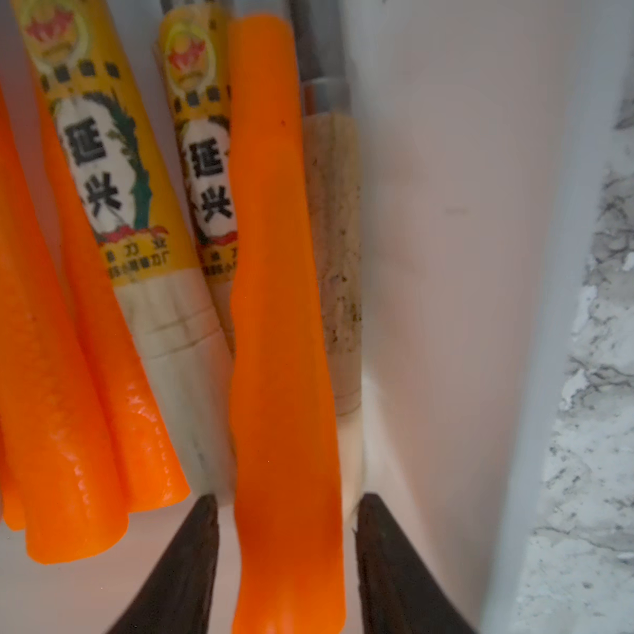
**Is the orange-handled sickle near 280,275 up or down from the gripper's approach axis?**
Up

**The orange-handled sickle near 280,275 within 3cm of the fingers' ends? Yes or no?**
No

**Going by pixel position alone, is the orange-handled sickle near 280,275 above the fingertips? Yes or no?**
Yes

